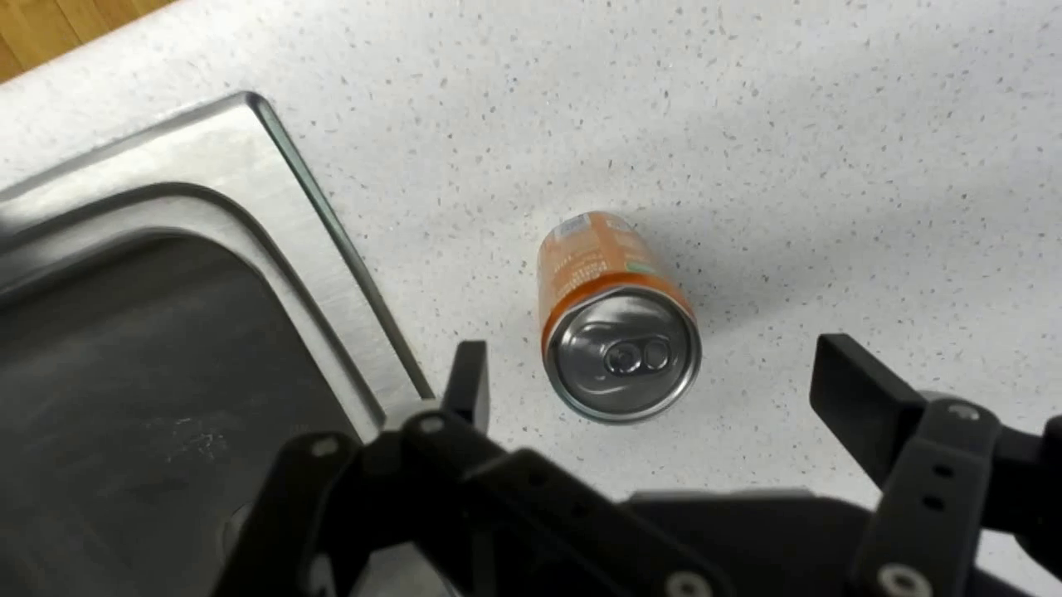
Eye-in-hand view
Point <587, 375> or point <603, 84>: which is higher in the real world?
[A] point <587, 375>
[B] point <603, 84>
[A]
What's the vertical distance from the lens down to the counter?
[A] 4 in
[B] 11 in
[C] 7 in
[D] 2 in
[B]
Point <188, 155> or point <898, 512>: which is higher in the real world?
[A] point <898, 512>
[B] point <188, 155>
[A]
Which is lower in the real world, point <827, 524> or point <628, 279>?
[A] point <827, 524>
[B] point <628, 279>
[B]
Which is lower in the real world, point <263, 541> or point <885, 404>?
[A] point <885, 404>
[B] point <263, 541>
[A]
